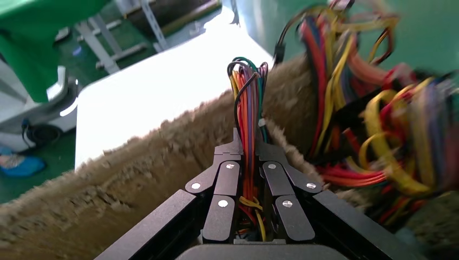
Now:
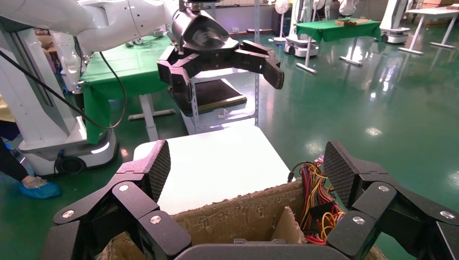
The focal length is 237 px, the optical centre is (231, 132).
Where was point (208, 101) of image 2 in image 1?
[172, 18]
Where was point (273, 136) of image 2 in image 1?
[264, 45]
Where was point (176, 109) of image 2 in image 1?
[145, 42]
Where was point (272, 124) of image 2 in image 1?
[260, 30]
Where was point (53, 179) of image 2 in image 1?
[33, 153]
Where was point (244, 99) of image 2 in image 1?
[218, 5]
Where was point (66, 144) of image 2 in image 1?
[26, 112]
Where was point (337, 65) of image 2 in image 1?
out of view
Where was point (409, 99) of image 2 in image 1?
out of view
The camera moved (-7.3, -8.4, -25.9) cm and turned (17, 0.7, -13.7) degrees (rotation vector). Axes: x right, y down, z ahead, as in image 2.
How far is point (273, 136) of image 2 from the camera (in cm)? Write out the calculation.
Match in image 1: (264, 45)
Lens distortion: small
Corrected for the turn = (264, 45) rotated by (-17, -0.7, 13.7) degrees = (270, 128)
Parallax in y = 128 - 136 = -8 px, too small to triangulate
Estimated depth ≈ 221.7 cm
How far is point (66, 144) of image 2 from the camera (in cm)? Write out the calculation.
Match in image 1: (26, 112)
Lens distortion: small
Corrected for the turn = (26, 112) rotated by (-17, -0.7, 13.7) degrees = (26, 134)
Parallax in x = 26 - 66 = -40 px
Pixels from centre = 26 - 231 = -205 px
Depth = (focal length × move right - pixels from centre × move ahead) / parallax = (237 × (-7.3) - (-205) × (-25.9)) / (-40) = (-1730.1 - 5309.5) / (-40) = -7039.6 / (-40) = 176.0 cm
